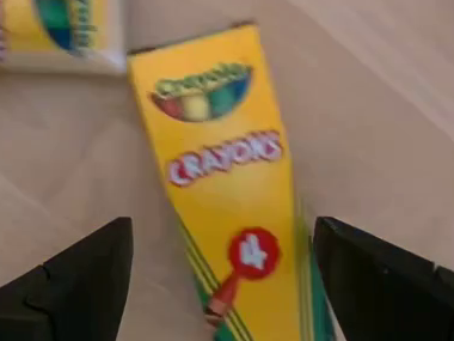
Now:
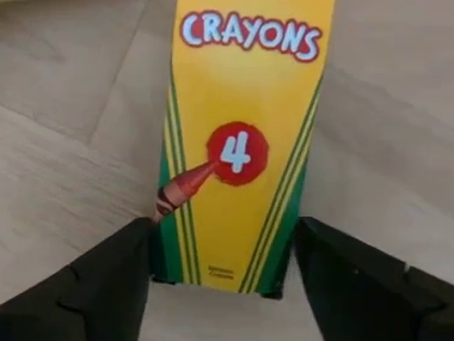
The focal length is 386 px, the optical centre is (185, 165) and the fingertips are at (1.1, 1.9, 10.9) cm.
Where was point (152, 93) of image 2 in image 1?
[116, 171]
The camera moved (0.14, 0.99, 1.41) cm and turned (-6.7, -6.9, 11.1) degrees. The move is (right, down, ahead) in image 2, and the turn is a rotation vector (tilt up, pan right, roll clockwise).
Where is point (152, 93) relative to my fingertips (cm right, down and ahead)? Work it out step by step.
In image 1: (116, 171)
Lens distortion: small
Corrected for the turn = (116, 171) rotated by (6.7, 6.9, -11.1) degrees = (161, 135)
Disparity in y = 135 - 93 = 42 px
Pixels from centre = 135 - 165 = -30 px
Depth = (focal length · move down - pixels from centre · move ahead) / disparity = (386 · 0.99 - (-30) · 1.41) / 42 = (382.14 - (-42.3)) / 42 = 424.44 / 42 = 10.1 cm
Right of the camera = (x - centre x) · depth / focal length = (152 - 185) · 10.1 / 386 = -0.9 cm
Down from the camera = (y - centre y) · depth / focal length = (93 - 165) · 10.1 / 386 = -1.9 cm
Offset = (right, down, depth) - fingertips = (-0.9, -1.9, 10.1) - (1.1, 1.9, 10.9) = (-2.0, -3.8, -0.8) cm
Between the fingers? no
